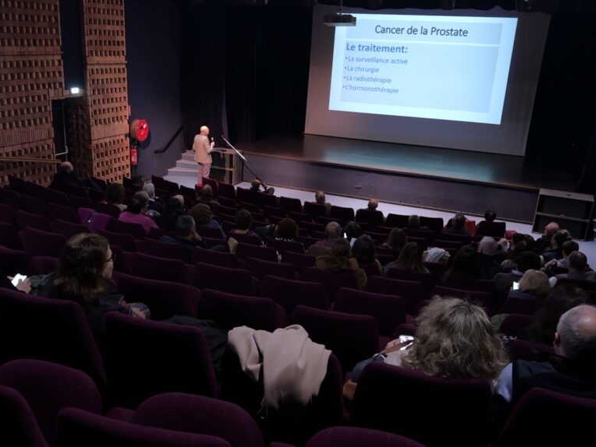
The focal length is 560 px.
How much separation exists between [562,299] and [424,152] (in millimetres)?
10576

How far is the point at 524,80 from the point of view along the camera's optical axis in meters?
12.7

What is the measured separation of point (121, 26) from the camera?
36.8 ft

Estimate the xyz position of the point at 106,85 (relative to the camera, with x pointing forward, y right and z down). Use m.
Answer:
(11.01, -3.83, -2.76)

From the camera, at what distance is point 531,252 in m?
6.07

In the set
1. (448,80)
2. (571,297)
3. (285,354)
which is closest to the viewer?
(285,354)

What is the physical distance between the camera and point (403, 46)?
1292 cm

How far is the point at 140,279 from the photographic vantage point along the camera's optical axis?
3387 mm

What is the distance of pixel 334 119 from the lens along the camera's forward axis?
14593 millimetres

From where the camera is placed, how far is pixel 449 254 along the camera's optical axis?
6.89 m

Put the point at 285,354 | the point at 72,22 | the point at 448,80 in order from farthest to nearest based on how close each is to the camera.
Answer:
the point at 448,80, the point at 72,22, the point at 285,354

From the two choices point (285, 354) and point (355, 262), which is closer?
point (285, 354)

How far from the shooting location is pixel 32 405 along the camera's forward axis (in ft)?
6.77

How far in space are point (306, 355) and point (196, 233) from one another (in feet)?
13.5

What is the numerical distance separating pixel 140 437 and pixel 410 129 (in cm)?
1319

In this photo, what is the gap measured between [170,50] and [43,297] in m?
11.5

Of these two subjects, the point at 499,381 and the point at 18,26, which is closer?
the point at 499,381

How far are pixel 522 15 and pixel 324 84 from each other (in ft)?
15.4

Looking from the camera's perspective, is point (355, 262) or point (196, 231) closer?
point (355, 262)

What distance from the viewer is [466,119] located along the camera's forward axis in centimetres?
1296

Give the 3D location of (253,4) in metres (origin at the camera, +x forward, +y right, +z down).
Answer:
(11.65, -0.94, -4.58)

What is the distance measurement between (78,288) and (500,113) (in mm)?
11781

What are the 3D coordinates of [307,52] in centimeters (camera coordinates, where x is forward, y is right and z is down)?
(1454, 24, -444)
